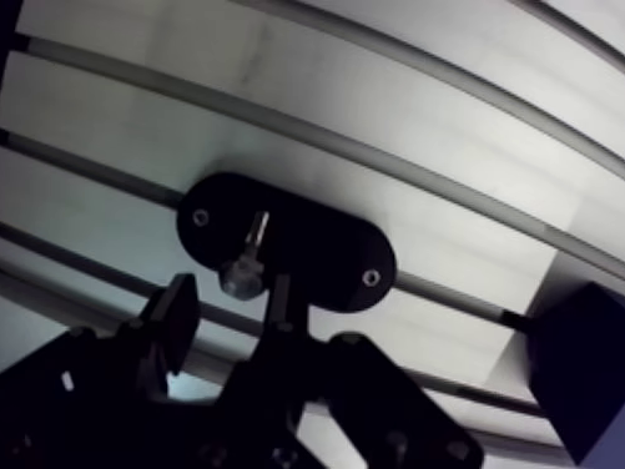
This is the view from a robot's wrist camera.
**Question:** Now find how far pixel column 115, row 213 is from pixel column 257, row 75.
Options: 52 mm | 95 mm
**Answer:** 95 mm

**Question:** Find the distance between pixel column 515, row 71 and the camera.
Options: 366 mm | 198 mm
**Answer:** 198 mm

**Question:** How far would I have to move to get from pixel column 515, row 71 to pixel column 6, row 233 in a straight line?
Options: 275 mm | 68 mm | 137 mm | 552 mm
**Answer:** 275 mm

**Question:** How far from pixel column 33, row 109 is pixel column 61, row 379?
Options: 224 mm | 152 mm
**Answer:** 152 mm

